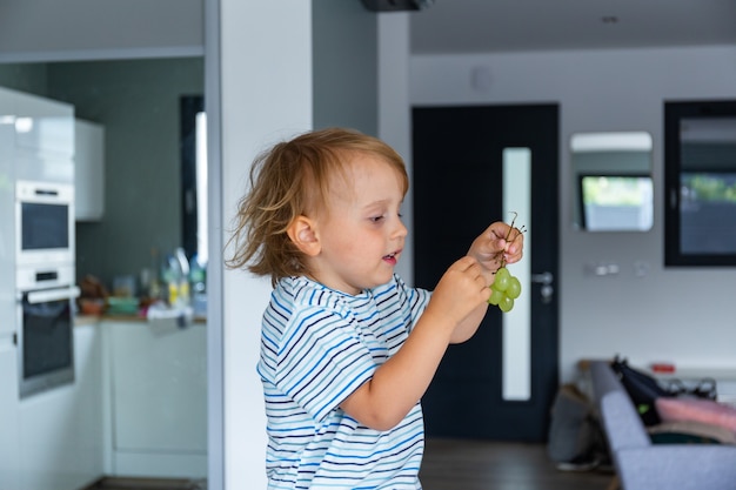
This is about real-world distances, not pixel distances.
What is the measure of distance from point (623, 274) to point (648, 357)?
534 millimetres

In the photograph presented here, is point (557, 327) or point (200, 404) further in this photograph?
point (557, 327)

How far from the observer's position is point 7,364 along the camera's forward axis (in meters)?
2.72

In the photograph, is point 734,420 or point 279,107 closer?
point 279,107

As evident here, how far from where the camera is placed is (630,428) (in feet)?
10.8

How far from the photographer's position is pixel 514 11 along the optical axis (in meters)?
4.70

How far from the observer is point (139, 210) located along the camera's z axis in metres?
2.75

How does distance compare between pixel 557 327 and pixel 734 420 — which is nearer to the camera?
pixel 734 420

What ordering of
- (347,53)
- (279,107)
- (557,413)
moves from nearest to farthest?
(279,107), (347,53), (557,413)

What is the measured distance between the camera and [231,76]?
2.59m

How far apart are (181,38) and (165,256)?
25.0 inches

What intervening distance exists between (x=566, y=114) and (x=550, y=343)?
1425 mm

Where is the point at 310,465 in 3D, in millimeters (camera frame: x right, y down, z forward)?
(-75, 292, 1230)

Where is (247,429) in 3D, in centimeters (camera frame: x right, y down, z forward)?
(-34, 52, 262)

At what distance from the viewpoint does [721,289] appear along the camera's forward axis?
18.7ft

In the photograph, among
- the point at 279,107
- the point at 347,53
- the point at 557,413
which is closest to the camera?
the point at 279,107

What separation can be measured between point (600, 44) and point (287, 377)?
4.87m

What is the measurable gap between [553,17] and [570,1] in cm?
36

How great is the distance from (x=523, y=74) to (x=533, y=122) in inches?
12.3

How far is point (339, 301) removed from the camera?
1.24 m

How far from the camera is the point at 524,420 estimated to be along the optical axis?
5.84 metres

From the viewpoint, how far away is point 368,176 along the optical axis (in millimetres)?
1219

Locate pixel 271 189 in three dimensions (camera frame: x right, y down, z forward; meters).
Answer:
(-0.13, -0.08, 1.27)
